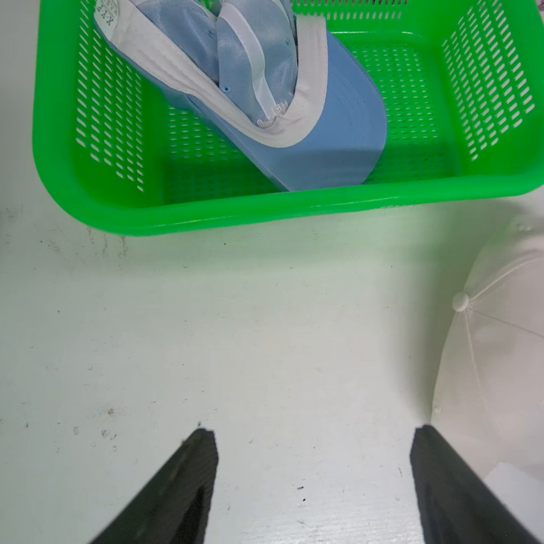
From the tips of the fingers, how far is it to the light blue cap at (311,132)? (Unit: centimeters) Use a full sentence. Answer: The distance separating the light blue cap at (311,132) from the fingertips is 27.4 centimeters.
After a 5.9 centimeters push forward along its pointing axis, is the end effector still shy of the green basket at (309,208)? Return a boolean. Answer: True
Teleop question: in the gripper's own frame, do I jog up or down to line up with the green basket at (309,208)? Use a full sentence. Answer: For pointing at the green basket at (309,208), the required vertical shift in the end effector's frame is up.
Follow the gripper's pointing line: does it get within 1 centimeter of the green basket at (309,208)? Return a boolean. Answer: False
